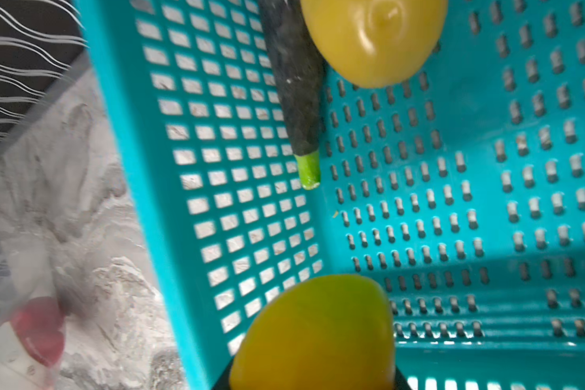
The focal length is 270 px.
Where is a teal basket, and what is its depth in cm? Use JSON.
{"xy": [476, 201], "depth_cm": 14.4}
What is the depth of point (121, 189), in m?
0.296
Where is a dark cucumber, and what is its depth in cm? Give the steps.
Position in the image: (297, 59)
Endpoints: (277, 90), (322, 79)
Size in pixels = sqrt((322 - 277)^2 + (90 - 79)^2) = 46 px
Real size ≈ 2.7 cm
Depth = focal length * real size / size in pixels = 270 * 2.7 / 46 = 15.8 cm
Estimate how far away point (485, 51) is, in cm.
13.1
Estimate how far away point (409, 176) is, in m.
0.159
